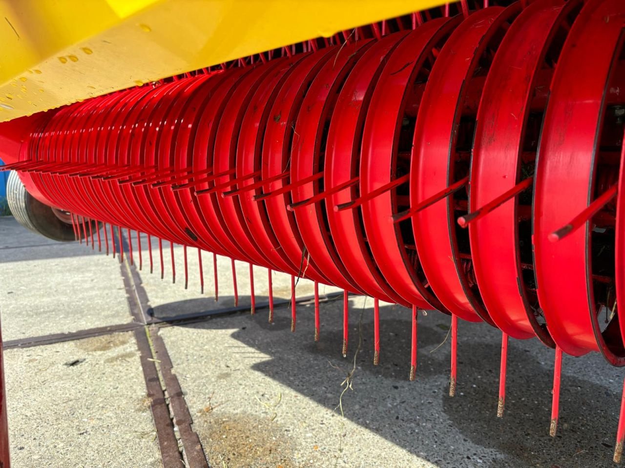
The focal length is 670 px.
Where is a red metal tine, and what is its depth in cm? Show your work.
Location: (555, 392)
Edge pixels: (552, 437), (558, 346)
Size in pixels = √((558 − 552)² + (437 − 346)²) = 91 px
Real size ≈ 9.4 cm
Distance from the camera = focal length × real size / size in pixels = 670 × 9.4 / 91 = 69.2 cm
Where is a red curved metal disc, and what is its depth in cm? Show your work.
Location: (445, 158)
Edge pixels: (442, 303), (465, 19)
Size in pixels = √((465 − 442)² + (303 − 19)²) = 285 px
Real size ≈ 28.3 cm
Distance from the camera = focal length × real size / size in pixels = 670 × 28.3 / 285 = 66.5 cm
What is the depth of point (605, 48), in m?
0.57
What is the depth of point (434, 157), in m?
0.66
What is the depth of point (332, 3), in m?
0.43
